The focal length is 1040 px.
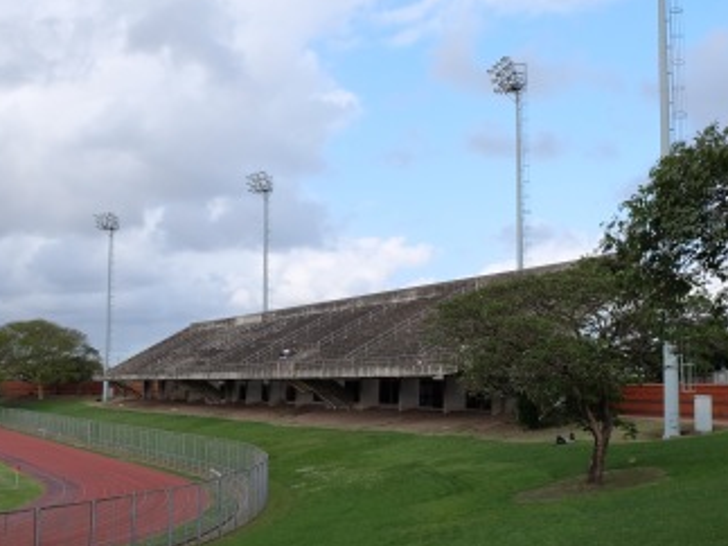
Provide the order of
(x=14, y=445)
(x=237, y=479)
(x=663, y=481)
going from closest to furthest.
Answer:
1. (x=663, y=481)
2. (x=237, y=479)
3. (x=14, y=445)

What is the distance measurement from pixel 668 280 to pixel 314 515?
56.2ft

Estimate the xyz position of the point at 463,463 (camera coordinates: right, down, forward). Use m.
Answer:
(3.57, 6.93, 38.22)

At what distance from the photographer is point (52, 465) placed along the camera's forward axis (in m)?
54.3

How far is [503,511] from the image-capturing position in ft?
86.9

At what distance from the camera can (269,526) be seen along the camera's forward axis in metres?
30.1

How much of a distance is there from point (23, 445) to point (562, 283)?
4965 centimetres

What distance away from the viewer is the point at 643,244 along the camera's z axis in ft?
55.2

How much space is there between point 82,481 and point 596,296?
28757 millimetres

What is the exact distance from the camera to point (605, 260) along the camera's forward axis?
19038mm

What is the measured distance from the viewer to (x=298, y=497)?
122 feet

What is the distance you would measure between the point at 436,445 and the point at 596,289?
18.6m

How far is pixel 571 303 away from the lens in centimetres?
2815

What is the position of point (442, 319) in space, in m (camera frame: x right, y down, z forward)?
(2.27, 1.35, 30.66)

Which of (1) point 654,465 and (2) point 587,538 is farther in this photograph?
(1) point 654,465

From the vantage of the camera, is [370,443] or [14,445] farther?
[14,445]

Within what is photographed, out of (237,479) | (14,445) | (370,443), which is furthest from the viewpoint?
(14,445)

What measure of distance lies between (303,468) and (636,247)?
3125 cm

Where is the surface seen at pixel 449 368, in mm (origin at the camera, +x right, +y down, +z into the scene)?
(4083, 4631, 50714)

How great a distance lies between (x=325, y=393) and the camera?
69757 millimetres

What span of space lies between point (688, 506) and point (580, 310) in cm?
696

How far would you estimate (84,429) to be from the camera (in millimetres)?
63882

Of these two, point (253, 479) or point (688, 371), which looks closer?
point (253, 479)
